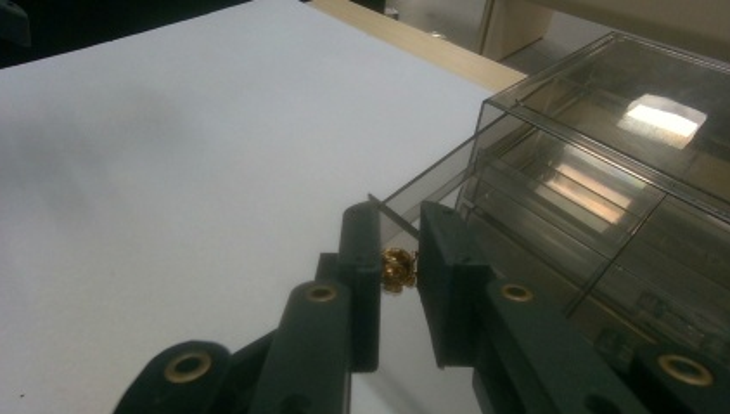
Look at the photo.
**How far is the small gold trinket located at (397, 269) from where the picture was taken? Roughly is fine.**
Roughly 4 inches from the viewpoint.

**Tell me how far into the scene the spot at pixel (192, 238) sits, measured from the camera. Roughly is fine.**
10 inches, roughly.

**Compare the depth of the spot at pixel (194, 96) and the spot at pixel (18, 184). Which is farther?**
The spot at pixel (194, 96) is the more distant one.

